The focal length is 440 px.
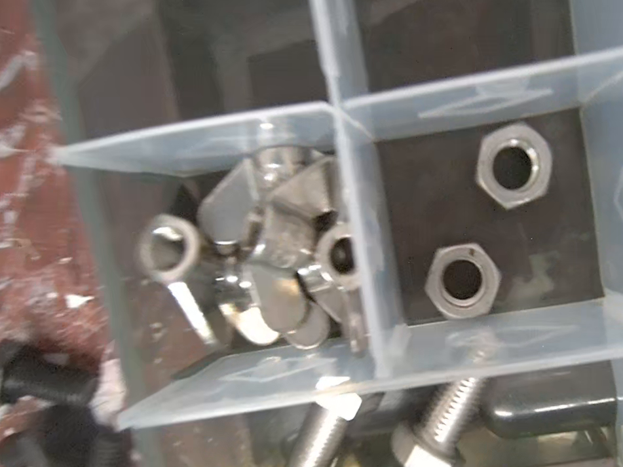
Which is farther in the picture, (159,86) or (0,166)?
(0,166)

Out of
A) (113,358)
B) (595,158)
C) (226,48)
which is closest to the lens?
(595,158)

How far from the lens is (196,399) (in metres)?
0.129

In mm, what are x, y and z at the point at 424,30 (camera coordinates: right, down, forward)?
(40, -65, 154)

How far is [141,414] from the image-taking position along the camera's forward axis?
128mm

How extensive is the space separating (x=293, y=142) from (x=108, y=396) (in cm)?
13.0

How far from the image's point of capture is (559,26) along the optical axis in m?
0.140

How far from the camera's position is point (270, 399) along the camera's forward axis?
115 millimetres

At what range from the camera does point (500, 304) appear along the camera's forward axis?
0.488 ft

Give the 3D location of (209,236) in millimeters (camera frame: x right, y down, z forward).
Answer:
(-30, 2, 154)

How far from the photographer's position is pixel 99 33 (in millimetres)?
156

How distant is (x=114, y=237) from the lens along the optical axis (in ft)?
0.467

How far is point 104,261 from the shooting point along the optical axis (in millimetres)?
139

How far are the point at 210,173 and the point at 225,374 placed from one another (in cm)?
6.6

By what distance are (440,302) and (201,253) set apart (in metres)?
0.077

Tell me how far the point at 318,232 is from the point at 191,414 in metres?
0.058

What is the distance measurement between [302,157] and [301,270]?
0.111 feet

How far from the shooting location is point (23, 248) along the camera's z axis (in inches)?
8.15

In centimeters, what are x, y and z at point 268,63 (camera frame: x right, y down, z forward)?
(-1.2, -5.4, 17.0)

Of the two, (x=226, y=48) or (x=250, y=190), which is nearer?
(x=250, y=190)

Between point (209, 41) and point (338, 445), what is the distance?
0.462 ft

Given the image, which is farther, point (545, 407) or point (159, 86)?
point (159, 86)

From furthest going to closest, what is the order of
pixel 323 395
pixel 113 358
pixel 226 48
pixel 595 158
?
1. pixel 113 358
2. pixel 226 48
3. pixel 595 158
4. pixel 323 395
